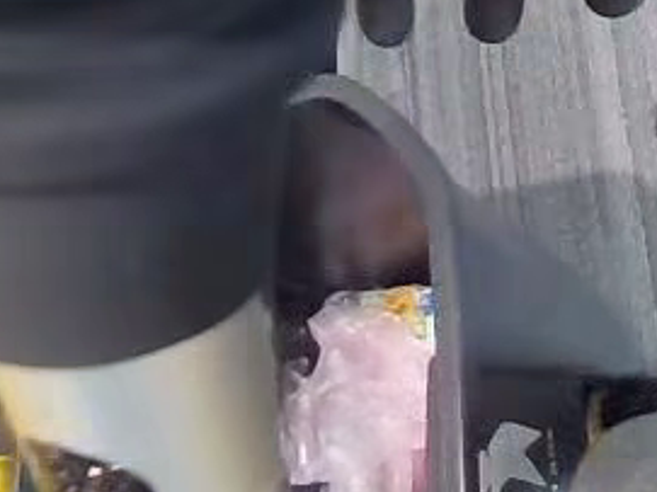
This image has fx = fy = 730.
> Please estimate how far the surface at <364, 61> lies from the surface at <73, 316>. (in mm) Leave out the unit.
798
> between the surface at <364, 61> and the surface at <73, 316> which is further from camera
surface at <364, 61>
> Tell which is farther away: the surface at <49, 173> or the surface at <151, 466>.
surface at <151, 466>
> How far is the surface at <522, 105> from me, looking through this camera? (in mm) Leave out the unit.
686
> What's the depth to the surface at <158, 279>? (in mm) Leave out the unit.
63
> Please report the distance between the lens and the surface at <120, 338>. (in mm) Leave out the unit.
67
